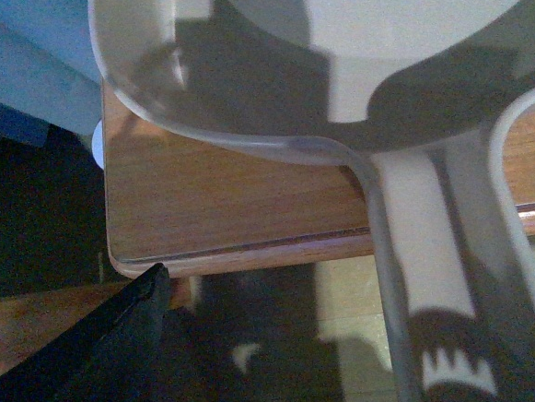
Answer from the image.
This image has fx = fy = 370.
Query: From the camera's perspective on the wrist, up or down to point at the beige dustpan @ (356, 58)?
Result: up
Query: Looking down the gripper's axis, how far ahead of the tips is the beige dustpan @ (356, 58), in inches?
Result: 3.7 inches
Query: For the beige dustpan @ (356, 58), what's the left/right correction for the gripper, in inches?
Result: 1.0 inches to the right
